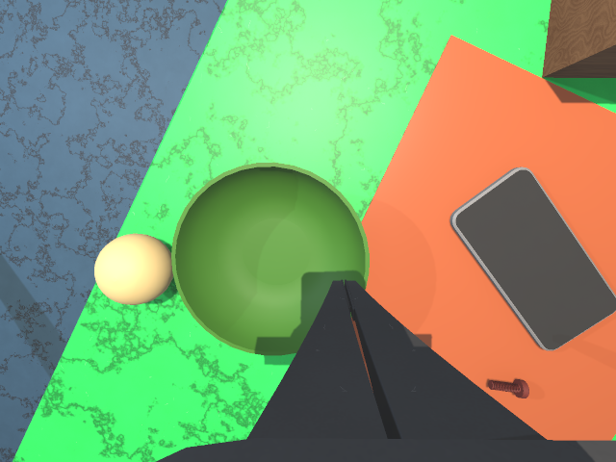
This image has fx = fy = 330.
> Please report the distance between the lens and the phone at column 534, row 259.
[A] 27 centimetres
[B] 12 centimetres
[A]
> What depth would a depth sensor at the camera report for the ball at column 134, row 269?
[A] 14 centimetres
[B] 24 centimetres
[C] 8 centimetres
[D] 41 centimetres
[B]
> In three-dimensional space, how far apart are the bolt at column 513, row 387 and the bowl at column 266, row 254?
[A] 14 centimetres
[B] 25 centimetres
[B]
